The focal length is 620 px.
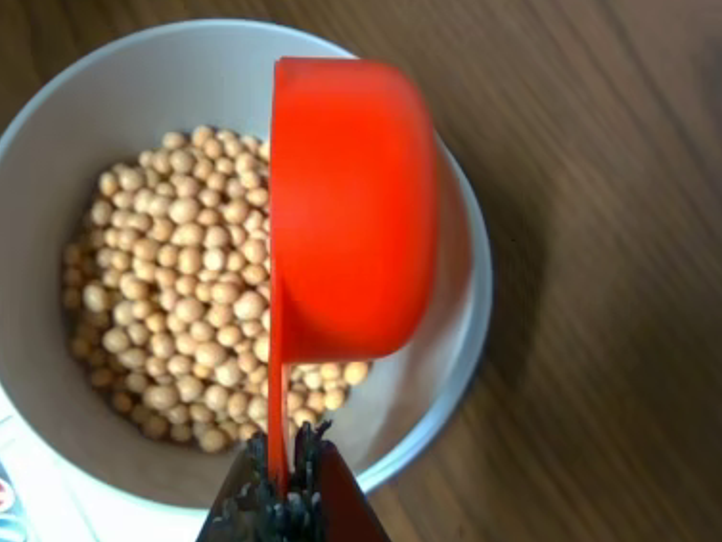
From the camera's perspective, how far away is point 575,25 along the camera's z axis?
276 mm

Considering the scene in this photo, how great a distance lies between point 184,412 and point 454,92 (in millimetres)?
168

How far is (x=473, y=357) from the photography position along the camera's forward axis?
0.662 ft

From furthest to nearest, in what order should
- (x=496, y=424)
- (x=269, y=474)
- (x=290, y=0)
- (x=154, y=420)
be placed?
(x=290, y=0), (x=496, y=424), (x=154, y=420), (x=269, y=474)

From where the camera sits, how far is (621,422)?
239mm

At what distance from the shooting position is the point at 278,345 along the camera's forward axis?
0.322ft

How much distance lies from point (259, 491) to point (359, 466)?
59mm

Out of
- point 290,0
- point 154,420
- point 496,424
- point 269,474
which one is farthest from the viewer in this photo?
point 290,0

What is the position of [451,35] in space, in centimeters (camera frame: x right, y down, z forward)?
(3.6, -9.8, 26.5)

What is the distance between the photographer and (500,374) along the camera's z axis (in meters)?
0.24

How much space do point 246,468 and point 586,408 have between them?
0.18 meters

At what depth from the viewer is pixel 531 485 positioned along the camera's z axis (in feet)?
0.75

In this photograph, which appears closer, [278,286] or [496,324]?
[278,286]

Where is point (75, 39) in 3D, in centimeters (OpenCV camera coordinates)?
(-11.5, -9.4, 23.8)

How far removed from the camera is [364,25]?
0.26 m

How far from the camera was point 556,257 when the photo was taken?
0.821 ft

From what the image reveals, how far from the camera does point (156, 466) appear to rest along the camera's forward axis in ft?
0.48

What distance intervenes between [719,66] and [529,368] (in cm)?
15.6

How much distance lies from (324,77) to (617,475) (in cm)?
18.9

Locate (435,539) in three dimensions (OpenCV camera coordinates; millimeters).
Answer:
(25, 92, 219)

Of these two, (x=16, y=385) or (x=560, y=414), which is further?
(x=560, y=414)

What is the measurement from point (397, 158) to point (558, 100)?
18.3 centimetres

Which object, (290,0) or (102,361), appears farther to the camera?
(290,0)
